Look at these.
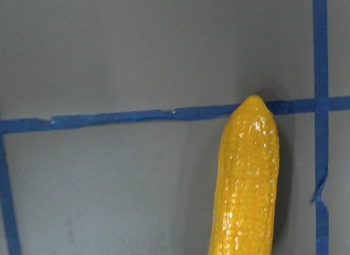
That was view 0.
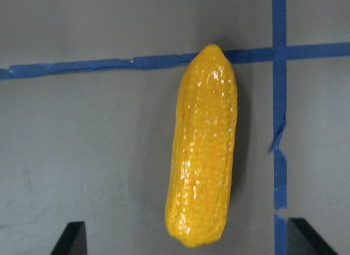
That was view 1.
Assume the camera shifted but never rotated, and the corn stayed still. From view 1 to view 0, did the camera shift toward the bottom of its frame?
No.

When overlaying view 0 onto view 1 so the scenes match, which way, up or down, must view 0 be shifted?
Up.

